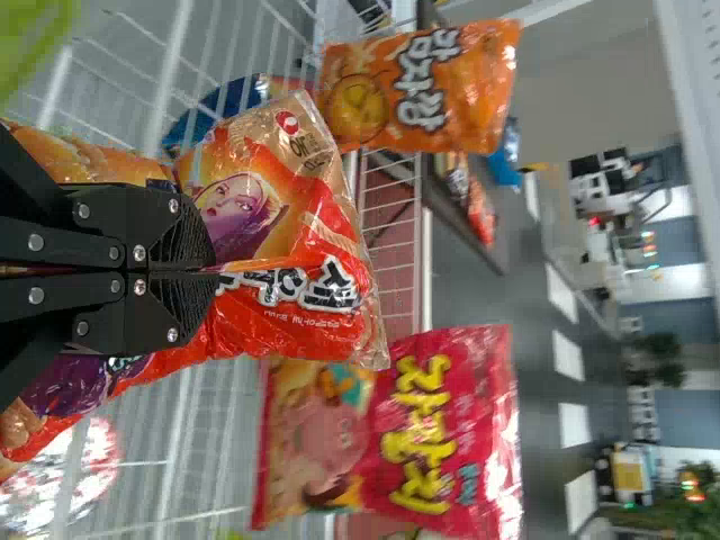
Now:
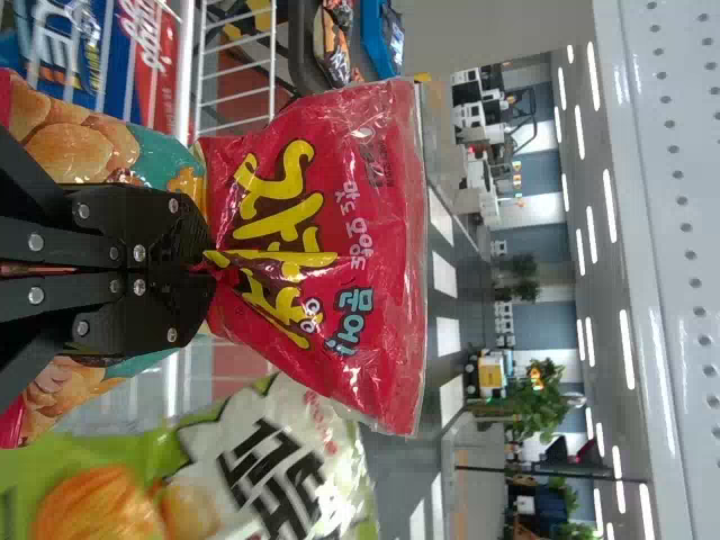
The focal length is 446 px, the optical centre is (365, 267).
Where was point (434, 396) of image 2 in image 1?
[559, 494]
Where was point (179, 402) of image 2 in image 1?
[332, 529]
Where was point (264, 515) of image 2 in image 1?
out of view
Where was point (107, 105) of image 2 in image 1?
hidden
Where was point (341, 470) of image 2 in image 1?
out of view
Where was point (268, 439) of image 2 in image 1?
out of view
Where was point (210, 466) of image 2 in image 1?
out of view
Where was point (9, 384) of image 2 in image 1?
on the gripper
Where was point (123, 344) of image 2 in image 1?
on the gripper
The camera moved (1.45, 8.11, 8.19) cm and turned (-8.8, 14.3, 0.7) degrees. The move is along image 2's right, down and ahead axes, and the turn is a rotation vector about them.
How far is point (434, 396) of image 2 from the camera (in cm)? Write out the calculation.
In image 1: (559, 494)
Lens distortion: small
With the camera's turn undone = (559, 494) rotated by (8.8, -14.3, -0.7) degrees = (432, 400)
Disparity in y = 400 - 396 = 4 px, too small to triangulate
Depth ~ 521.1 cm
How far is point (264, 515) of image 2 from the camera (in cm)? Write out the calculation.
In image 1: out of view, so can't triangulate
Depth ~ 26.1 cm
